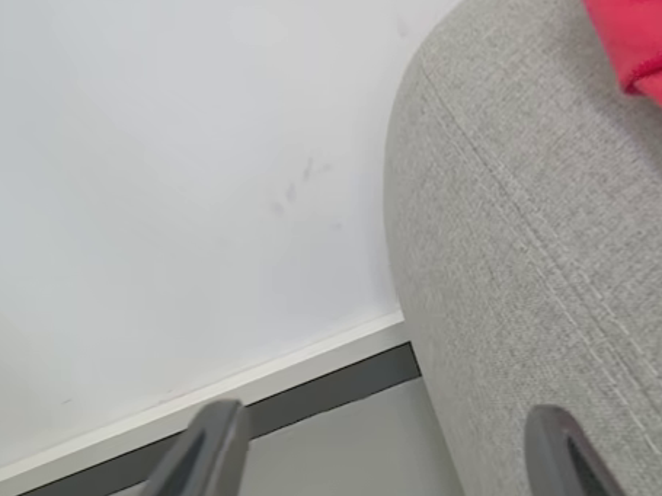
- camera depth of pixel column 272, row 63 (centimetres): 46.5
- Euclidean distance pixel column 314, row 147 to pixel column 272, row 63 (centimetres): 6.0
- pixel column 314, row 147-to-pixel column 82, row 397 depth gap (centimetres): 7.7
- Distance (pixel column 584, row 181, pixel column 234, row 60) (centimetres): 32.2
